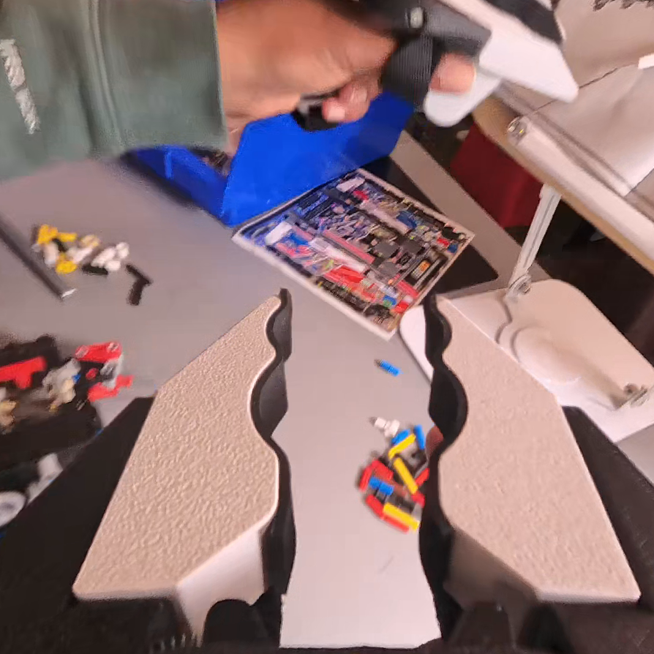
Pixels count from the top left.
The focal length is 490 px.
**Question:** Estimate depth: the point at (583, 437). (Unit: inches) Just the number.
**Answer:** 3.2

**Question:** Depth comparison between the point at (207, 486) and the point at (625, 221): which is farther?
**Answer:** point at (625, 221)

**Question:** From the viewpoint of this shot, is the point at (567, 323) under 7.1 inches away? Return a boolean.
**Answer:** False

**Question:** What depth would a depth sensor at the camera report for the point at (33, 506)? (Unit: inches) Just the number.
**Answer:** 3.0

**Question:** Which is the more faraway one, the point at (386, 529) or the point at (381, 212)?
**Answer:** point at (381, 212)

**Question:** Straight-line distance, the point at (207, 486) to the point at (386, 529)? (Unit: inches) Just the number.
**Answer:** 9.5

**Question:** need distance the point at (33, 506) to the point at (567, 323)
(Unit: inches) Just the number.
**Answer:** 18.2

